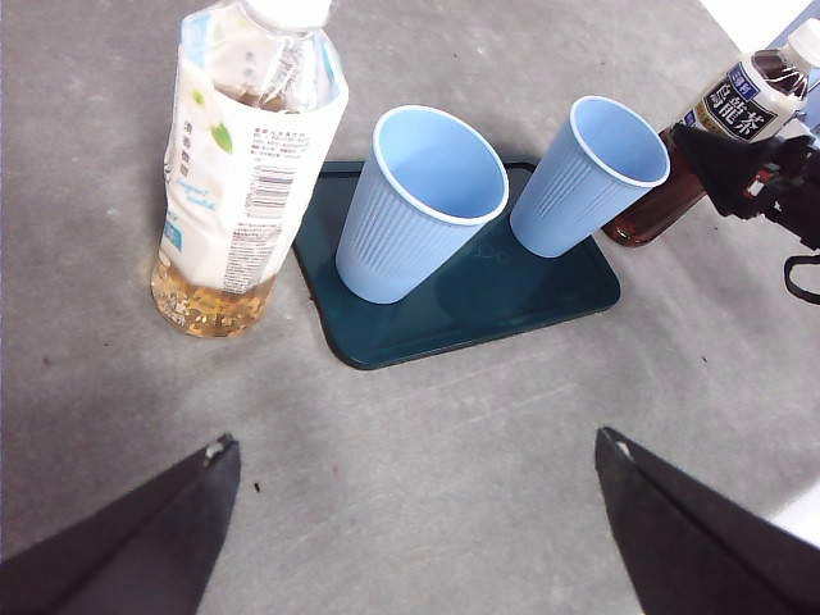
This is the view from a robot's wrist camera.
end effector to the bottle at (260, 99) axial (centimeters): 11.5
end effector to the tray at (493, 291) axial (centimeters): 31.1
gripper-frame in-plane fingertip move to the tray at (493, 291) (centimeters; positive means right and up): [5.5, -7.1]
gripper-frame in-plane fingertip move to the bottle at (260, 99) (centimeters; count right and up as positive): [-5.7, 6.8]
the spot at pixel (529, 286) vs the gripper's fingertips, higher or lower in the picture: higher
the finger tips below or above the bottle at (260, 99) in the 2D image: below
